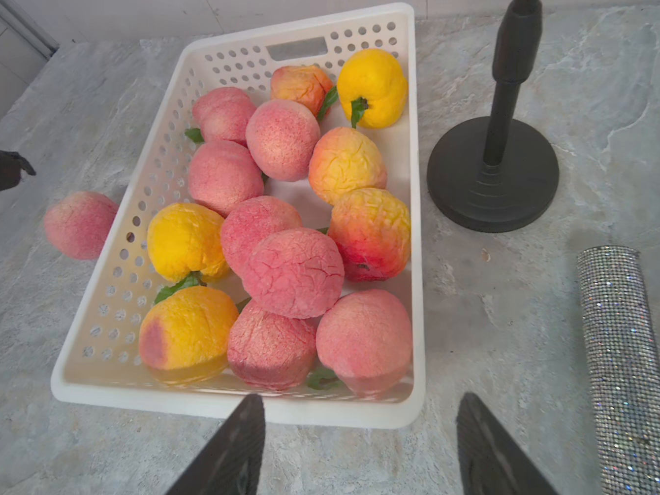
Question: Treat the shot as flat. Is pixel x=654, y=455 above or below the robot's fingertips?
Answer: below

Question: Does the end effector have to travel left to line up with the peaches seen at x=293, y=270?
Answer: yes

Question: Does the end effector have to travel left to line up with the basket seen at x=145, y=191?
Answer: yes

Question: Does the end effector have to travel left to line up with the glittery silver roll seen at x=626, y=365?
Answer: no

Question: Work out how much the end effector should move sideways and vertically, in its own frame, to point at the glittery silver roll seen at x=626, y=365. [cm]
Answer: 16.1 cm to the right, then 7.7 cm down

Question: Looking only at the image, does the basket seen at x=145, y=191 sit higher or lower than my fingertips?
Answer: higher

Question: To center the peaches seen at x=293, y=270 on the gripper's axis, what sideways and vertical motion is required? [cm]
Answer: 4.2 cm to the left, then 3.2 cm down

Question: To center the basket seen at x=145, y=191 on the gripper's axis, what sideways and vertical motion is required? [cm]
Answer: 20.1 cm to the left, then 3.0 cm down

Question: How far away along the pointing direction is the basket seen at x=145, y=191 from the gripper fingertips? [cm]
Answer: 22.2 cm

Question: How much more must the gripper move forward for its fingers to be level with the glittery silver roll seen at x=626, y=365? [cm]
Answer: 8.1 cm

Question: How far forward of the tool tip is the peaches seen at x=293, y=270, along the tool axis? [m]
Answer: 0.107 m

